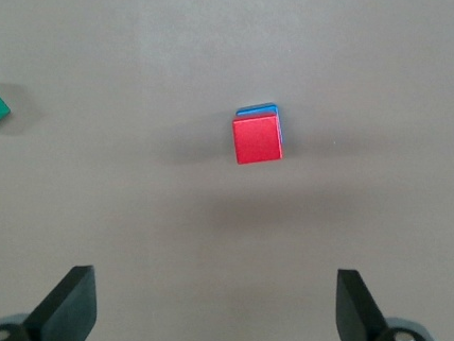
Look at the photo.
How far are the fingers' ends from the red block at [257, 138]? Approximately 28.8 cm.
